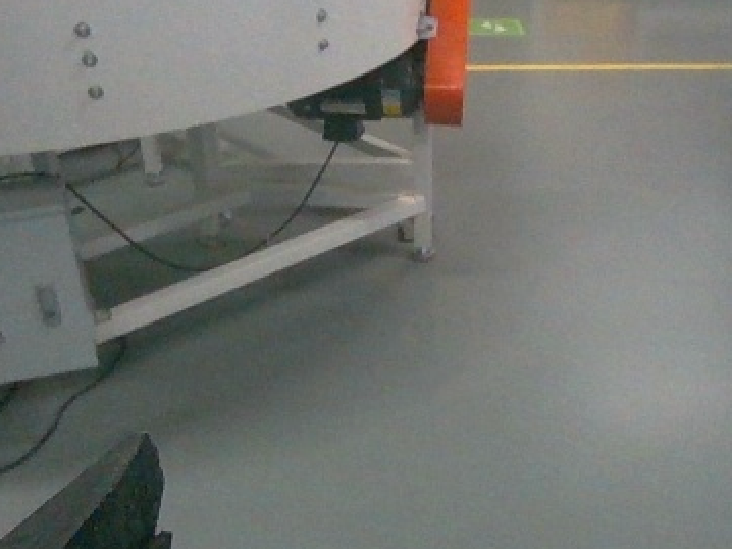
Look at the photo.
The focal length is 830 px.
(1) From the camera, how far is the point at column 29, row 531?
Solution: The point at column 29, row 531 sits about 0.081 m away.
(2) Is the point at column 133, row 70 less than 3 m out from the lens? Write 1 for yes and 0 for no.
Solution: 1
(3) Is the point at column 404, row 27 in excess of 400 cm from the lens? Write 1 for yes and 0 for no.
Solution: 0
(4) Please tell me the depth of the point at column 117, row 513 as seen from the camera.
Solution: Roughly 0.091 m.
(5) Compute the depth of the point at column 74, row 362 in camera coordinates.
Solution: Looks like 1.503 m.
